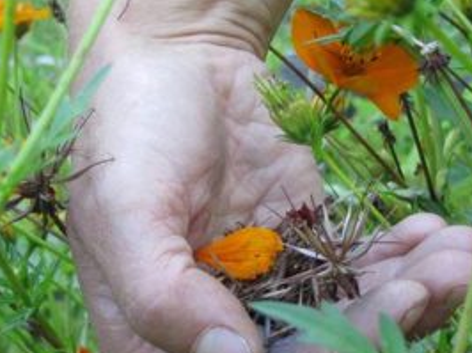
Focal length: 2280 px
- the orange cosmos flower at (x=352, y=64) distance from lens: 30.0 inches.
